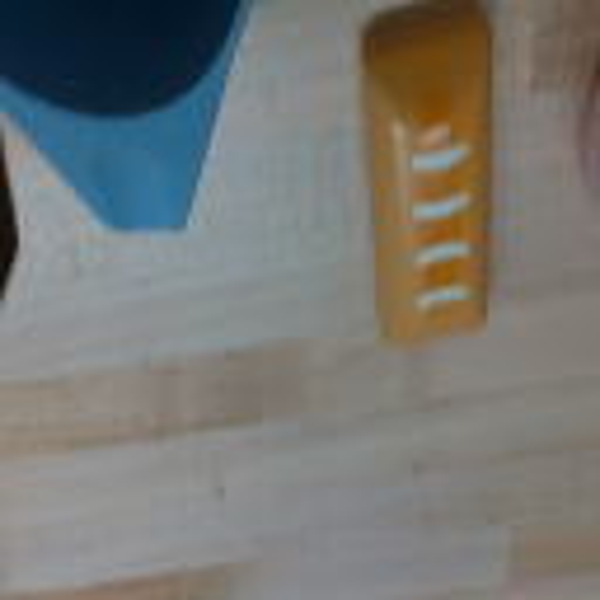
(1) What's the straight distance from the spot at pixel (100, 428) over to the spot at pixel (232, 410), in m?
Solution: 0.063 m
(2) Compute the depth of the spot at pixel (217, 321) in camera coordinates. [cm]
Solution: 25.5 cm
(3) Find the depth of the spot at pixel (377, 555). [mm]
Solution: 314 mm
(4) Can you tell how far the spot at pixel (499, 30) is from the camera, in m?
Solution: 0.211 m
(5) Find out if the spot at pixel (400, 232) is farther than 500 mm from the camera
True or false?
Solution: False
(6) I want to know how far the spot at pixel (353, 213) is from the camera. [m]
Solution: 0.238 m
